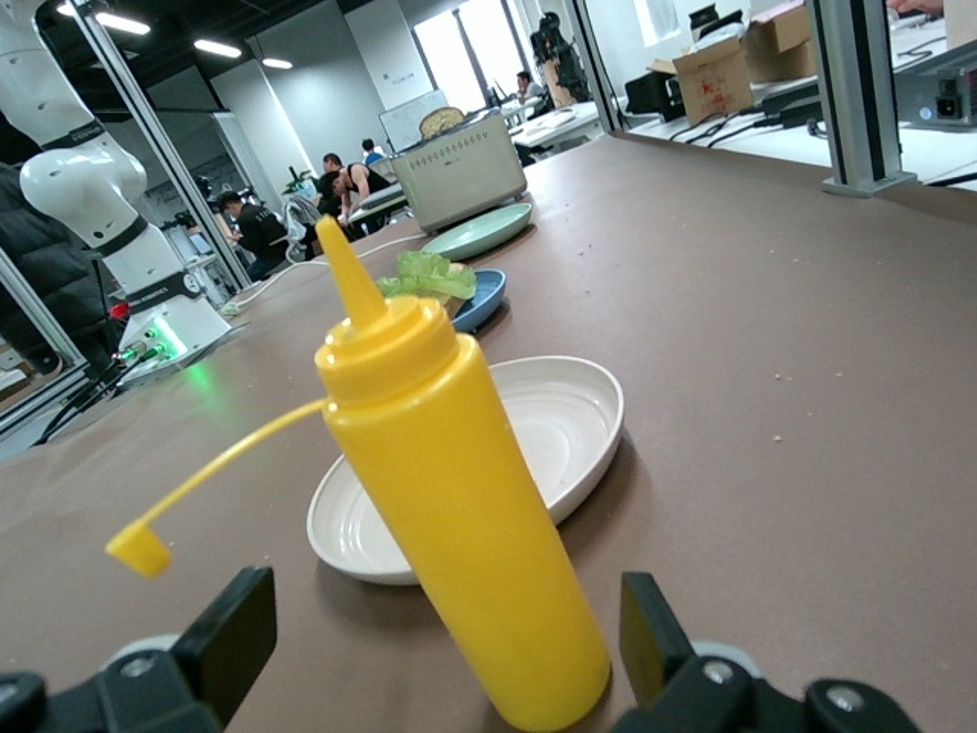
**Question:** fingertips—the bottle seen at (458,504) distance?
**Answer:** Estimated at 2.4 centimetres.

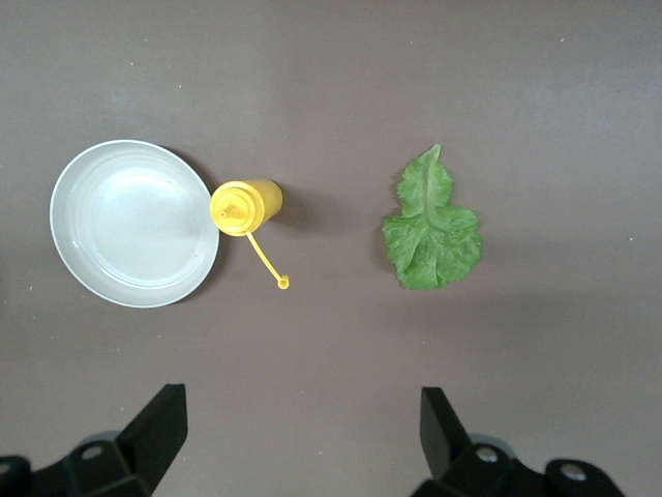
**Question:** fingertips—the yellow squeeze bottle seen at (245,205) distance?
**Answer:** Estimated at 20.4 centimetres.

